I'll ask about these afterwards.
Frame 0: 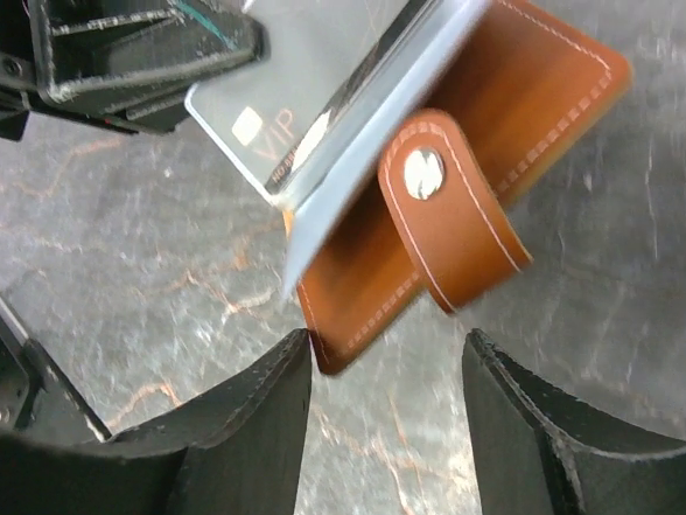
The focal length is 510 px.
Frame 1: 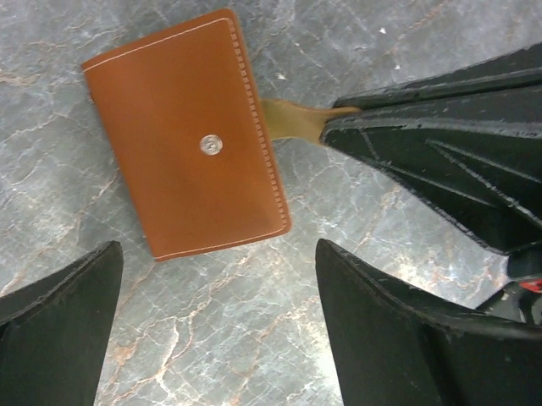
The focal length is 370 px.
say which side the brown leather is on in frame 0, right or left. right
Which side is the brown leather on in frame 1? left
